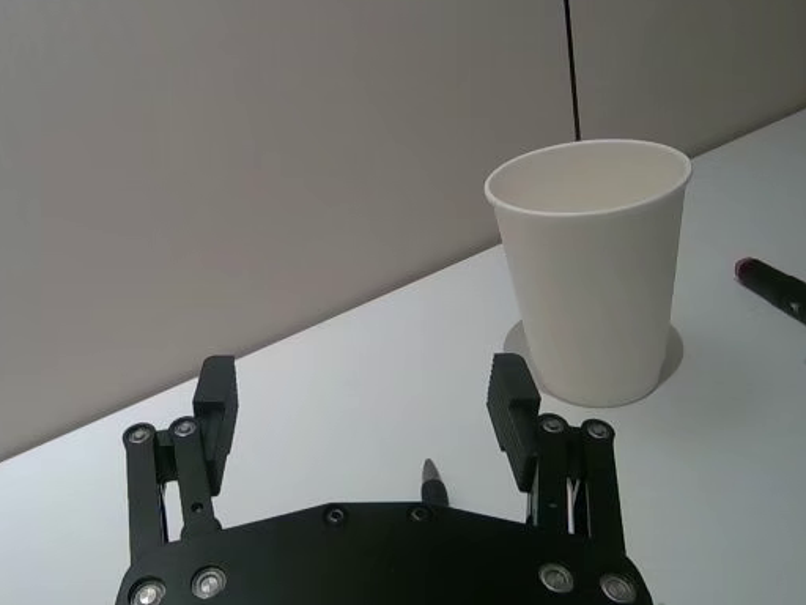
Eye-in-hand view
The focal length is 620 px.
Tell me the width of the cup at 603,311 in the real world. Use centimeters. 7.0 cm
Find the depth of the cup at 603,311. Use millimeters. 272 mm
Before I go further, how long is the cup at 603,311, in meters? 0.133 m
